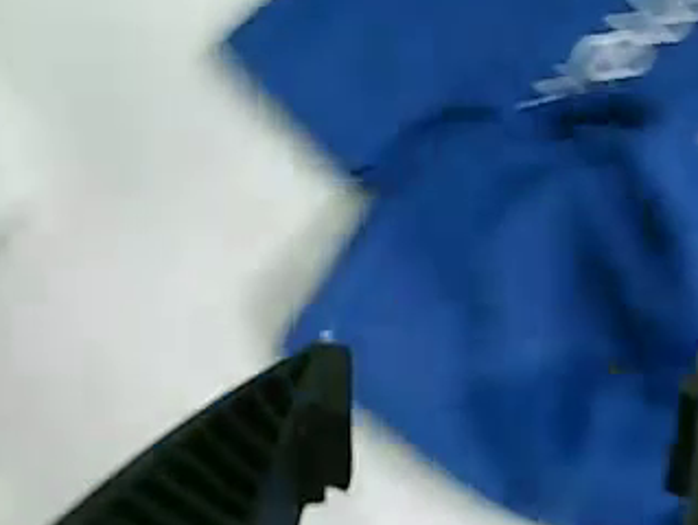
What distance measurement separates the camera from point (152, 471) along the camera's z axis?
4.14 inches

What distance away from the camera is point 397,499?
305 millimetres

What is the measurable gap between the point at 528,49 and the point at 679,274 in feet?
0.263

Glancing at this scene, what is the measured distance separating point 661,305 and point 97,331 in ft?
0.575

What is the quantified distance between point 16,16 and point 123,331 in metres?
0.109

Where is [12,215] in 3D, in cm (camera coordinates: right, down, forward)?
(-10.9, -1.5, 32.6)

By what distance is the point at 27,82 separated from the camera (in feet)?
1.074

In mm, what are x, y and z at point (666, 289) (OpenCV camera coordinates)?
(86, 7, 266)

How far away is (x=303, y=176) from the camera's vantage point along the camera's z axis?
12.25 inches

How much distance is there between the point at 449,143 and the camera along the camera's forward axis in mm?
294

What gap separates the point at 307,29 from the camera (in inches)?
12.16

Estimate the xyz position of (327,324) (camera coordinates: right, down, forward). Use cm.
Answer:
(-0.7, 1.9, 29.8)

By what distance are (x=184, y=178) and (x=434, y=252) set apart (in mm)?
85

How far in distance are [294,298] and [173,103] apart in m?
0.074

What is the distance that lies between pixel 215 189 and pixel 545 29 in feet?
0.374

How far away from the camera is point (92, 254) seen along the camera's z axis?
323 mm

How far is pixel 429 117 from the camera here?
11.72 inches

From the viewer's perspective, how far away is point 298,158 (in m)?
0.311
